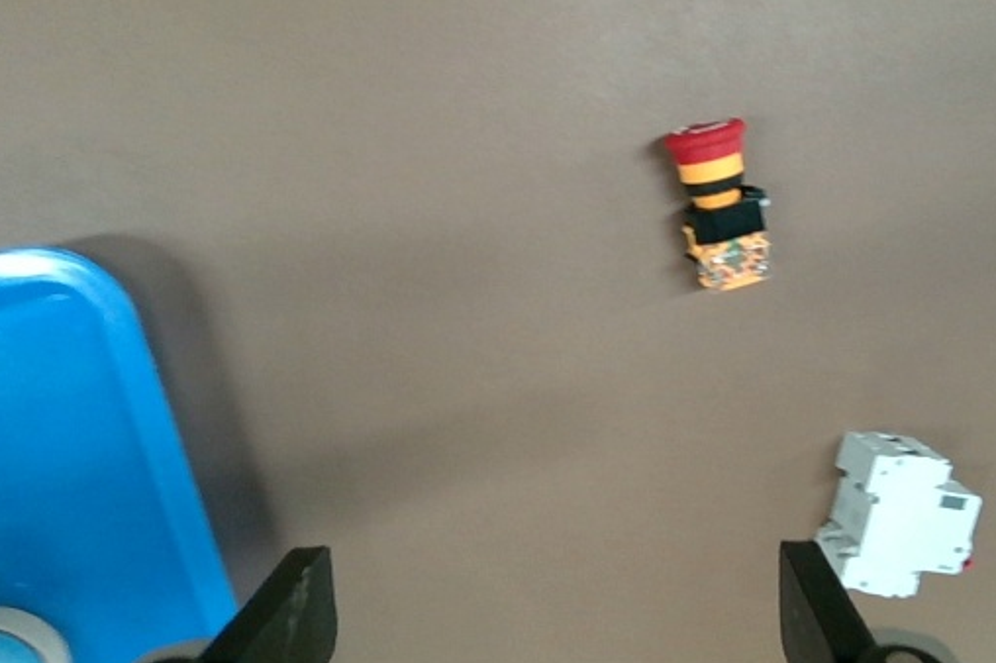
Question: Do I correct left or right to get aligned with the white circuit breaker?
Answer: right

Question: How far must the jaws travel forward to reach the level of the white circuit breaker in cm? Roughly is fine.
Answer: 21

